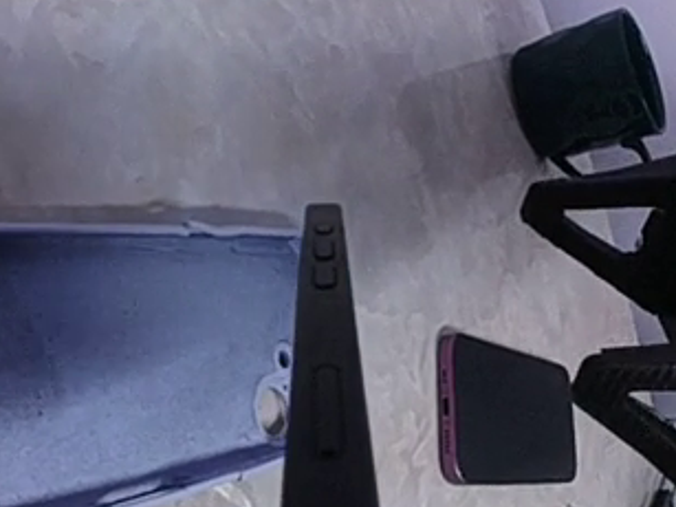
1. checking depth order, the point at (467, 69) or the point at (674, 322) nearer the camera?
the point at (674, 322)
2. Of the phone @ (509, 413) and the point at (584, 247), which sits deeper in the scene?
the phone @ (509, 413)
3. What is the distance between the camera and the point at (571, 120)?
0.490 m
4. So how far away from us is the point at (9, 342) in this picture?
0.184 m
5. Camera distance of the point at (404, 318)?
0.337 m
